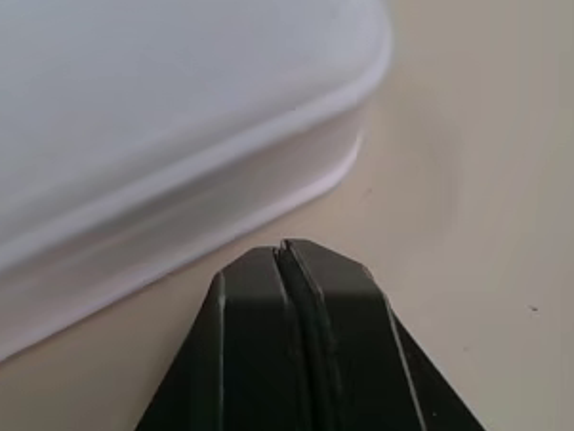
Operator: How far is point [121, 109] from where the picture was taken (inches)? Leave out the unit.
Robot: 3
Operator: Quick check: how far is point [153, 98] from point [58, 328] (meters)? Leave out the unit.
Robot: 0.03
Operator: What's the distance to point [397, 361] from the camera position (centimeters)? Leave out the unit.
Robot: 7
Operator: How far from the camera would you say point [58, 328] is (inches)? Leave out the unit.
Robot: 4
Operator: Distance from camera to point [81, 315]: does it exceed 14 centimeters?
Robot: No.
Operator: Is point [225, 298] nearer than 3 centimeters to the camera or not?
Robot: No.
